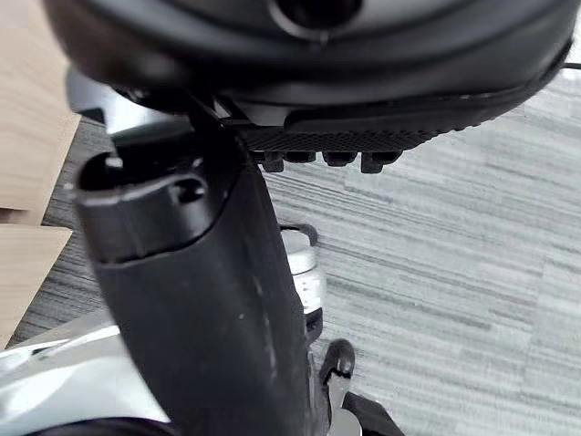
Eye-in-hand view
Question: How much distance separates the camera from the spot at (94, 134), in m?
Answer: Around 0.629 metres.

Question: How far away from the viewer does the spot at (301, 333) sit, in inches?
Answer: I'd estimate 3.0 inches.

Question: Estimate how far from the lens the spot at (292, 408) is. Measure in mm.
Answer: Somewhere near 67 millimetres.

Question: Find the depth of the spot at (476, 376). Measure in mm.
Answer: I'd estimate 548 millimetres.

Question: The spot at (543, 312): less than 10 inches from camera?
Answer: no

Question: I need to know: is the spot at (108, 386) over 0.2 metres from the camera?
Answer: no

